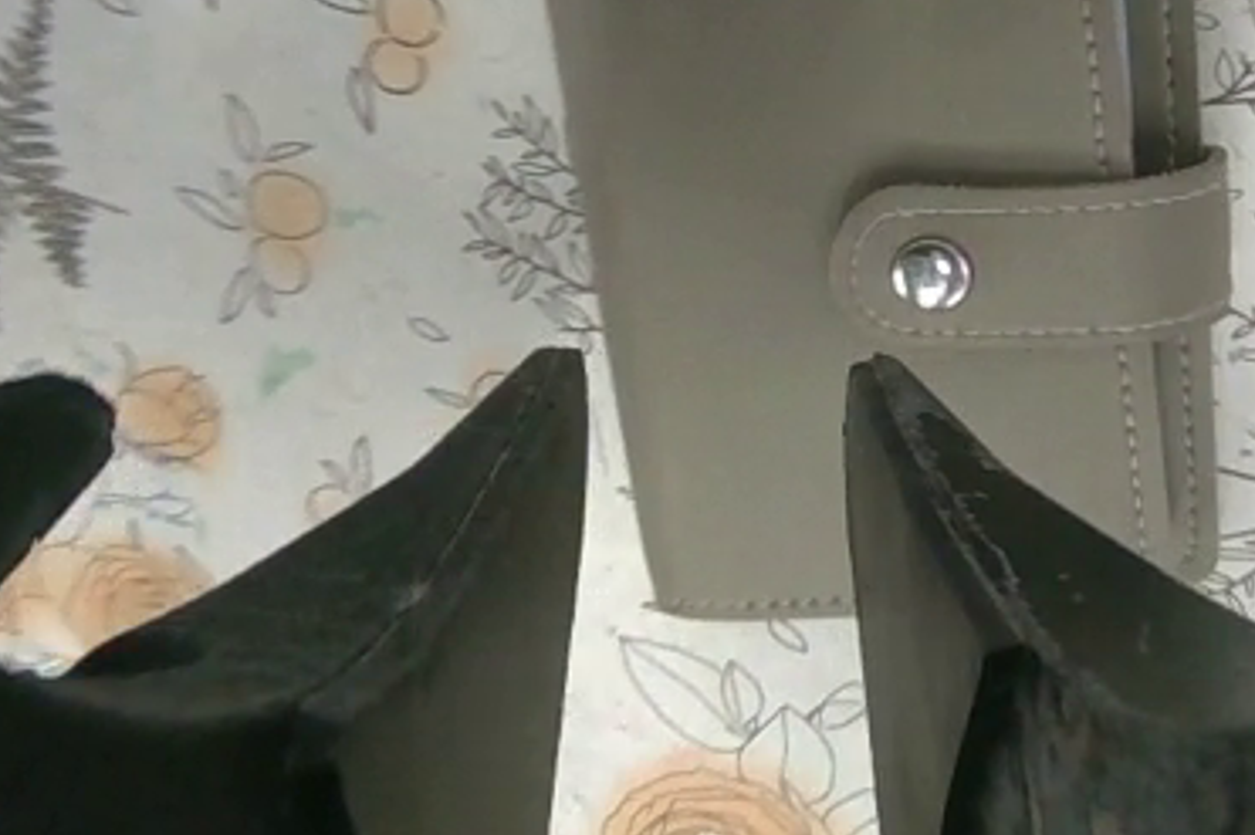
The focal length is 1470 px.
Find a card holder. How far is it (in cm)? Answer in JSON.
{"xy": [901, 174], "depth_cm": 18.3}
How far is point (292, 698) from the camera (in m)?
0.07
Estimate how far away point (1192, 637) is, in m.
0.08
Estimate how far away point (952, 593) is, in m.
0.09
